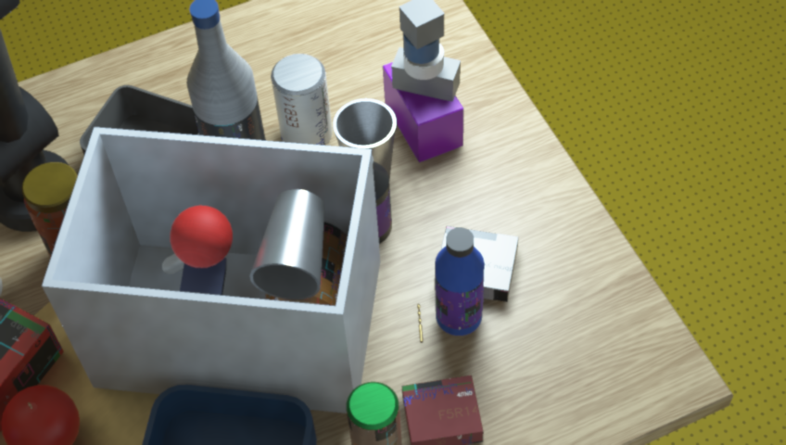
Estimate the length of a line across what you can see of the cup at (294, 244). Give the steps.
Actual size ≈ 6.2 cm
Opposite edges: (261, 243), (321, 246)
Apparent size = √((321 - 261)² + (246 - 243)²) = 60 px
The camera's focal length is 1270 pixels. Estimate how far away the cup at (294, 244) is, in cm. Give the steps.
Distance = focal length × actual size / apparent size = 1270 × 6.2 / 60 = 131.2 cm
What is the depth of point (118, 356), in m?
1.36
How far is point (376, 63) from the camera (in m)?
1.69
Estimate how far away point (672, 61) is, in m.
2.89
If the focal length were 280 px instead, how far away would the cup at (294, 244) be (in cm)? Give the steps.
Distance = focal length × actual size / apparent size = 280 × 6.2 / 60 = 28.9 cm
